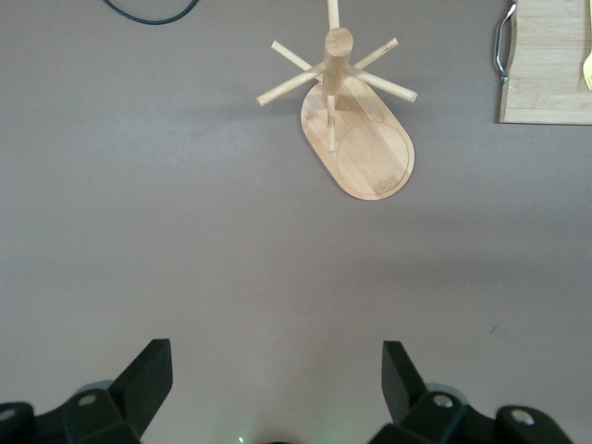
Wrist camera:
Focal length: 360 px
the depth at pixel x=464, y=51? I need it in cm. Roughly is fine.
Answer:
Approximately 57 centimeters.
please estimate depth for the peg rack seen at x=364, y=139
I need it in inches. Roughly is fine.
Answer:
Approximately 23 inches.
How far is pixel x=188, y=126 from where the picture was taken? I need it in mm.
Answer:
Approximately 609 millimeters.
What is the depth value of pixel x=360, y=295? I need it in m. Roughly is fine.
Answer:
Approximately 0.64 meters.
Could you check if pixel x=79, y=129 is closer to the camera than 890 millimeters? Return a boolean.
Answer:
True
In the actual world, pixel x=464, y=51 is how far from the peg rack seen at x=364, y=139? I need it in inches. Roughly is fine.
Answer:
Approximately 8 inches.
